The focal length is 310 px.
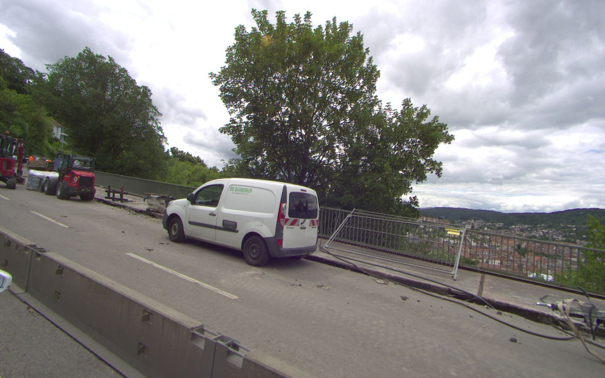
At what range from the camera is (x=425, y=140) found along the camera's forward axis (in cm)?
1152

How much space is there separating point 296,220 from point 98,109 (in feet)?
120

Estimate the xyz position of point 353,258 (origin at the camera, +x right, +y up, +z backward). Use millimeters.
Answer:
(1328, -1570, -8291)

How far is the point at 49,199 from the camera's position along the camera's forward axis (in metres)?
13.4

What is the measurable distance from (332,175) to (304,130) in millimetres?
2447

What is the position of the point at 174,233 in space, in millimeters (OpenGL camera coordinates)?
(-3296, -893, -7929)

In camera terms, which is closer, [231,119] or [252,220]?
[252,220]

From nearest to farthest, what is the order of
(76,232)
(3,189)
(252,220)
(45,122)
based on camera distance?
(252,220) → (76,232) → (3,189) → (45,122)

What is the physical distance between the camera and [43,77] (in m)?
32.9

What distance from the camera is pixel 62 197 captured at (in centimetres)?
1382

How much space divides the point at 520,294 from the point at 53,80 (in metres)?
42.9

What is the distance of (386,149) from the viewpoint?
1364cm

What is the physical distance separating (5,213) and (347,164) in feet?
40.5

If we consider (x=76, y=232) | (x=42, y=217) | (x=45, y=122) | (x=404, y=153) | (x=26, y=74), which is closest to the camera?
(x=76, y=232)

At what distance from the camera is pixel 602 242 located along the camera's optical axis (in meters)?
14.2

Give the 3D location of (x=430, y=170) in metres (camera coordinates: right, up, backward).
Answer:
(5.67, 1.15, -13.89)

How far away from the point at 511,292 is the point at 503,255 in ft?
5.60

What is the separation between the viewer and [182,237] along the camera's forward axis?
7806 millimetres

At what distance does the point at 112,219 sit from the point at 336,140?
942 cm

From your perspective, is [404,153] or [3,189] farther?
[3,189]

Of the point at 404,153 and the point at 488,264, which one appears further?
the point at 404,153

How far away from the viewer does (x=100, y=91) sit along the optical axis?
3313 centimetres

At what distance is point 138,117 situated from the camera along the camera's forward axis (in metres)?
37.4
